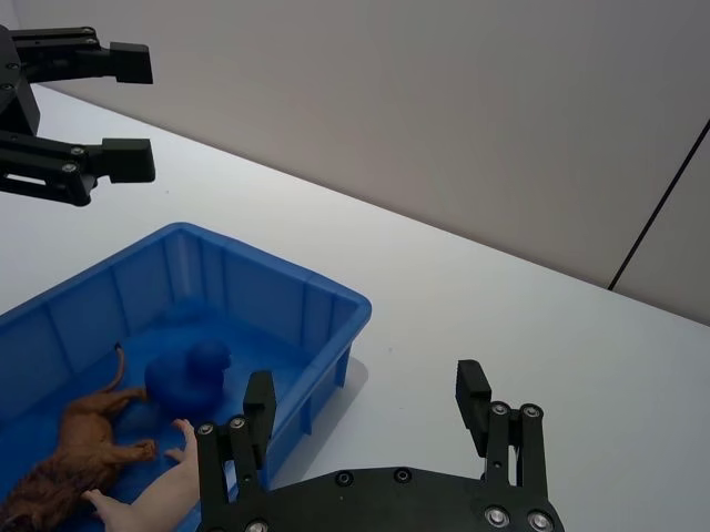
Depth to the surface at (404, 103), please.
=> Around 19.4 in.
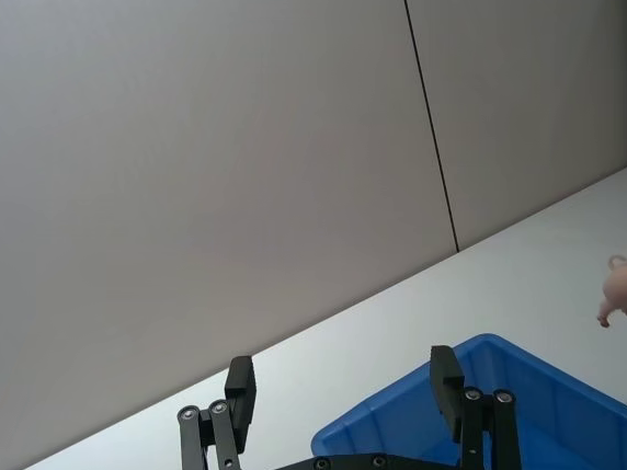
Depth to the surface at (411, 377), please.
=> Around 13.3 in.
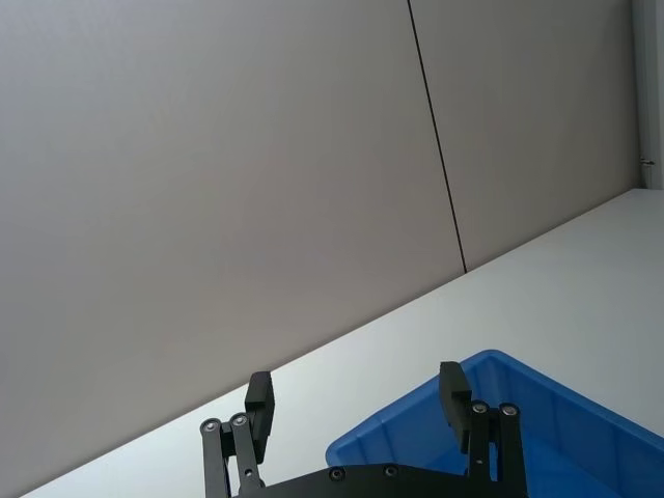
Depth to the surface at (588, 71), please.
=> Around 27.4 in.
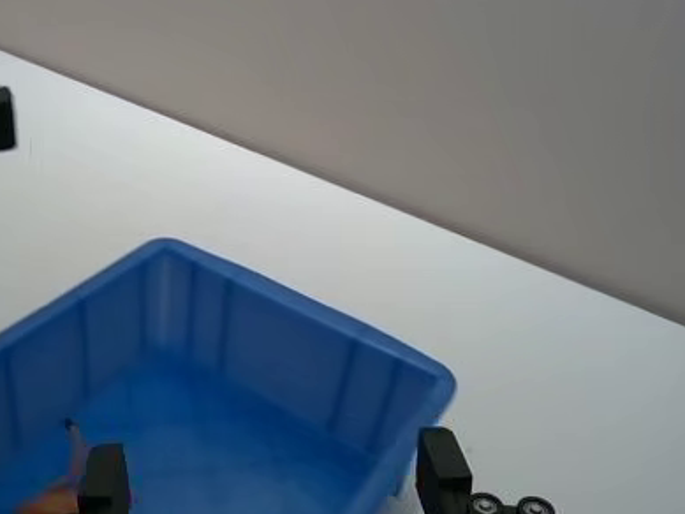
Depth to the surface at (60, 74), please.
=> Around 29.4 in.
